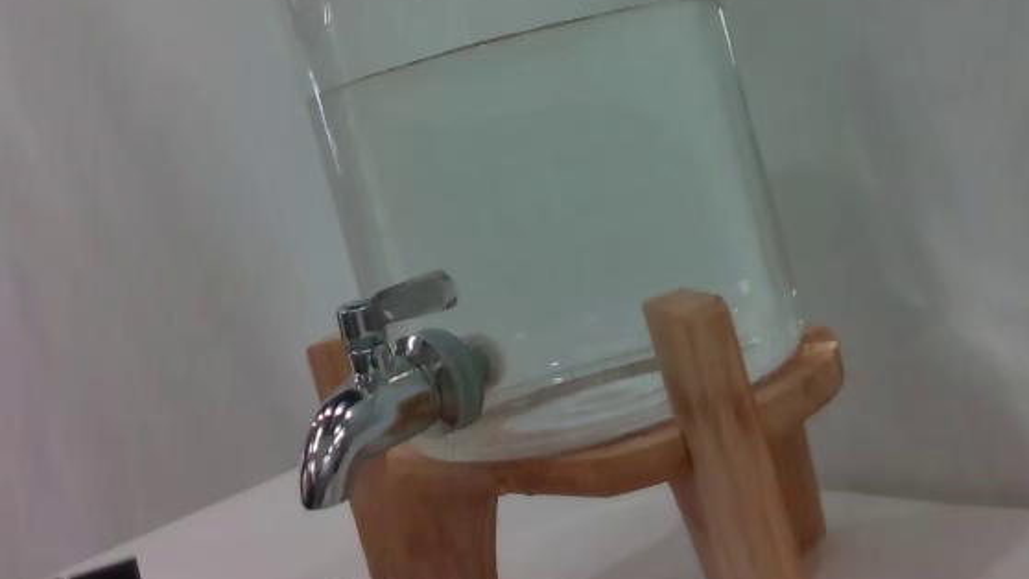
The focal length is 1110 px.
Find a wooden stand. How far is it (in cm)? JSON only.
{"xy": [731, 454], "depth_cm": 30.9}
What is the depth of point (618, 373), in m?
0.344
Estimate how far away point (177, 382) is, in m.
0.938
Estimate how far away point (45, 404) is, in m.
1.138
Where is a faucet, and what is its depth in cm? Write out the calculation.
Position in the image: (415, 384)
Opposite edges: (340, 306), (400, 443)
Size in pixels = √((400 - 340)² + (443 - 306)²) = 150 px
Real size ≈ 4.4 cm
Depth = focal length × real size / size in pixels = 1110 × 4.4 / 150 = 32.6 cm
